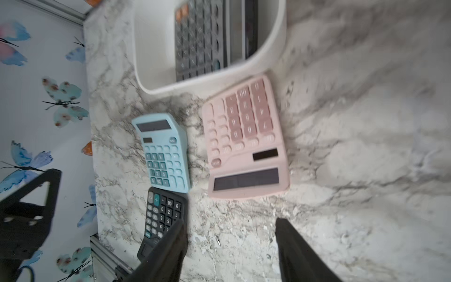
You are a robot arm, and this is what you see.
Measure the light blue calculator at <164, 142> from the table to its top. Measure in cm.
4 cm
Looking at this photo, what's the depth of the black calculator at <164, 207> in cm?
32 cm
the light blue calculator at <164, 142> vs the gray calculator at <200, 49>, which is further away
The light blue calculator
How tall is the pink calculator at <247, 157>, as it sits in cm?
4 cm
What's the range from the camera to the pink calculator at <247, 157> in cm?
21 cm
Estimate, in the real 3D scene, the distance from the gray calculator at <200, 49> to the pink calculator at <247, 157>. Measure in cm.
17 cm
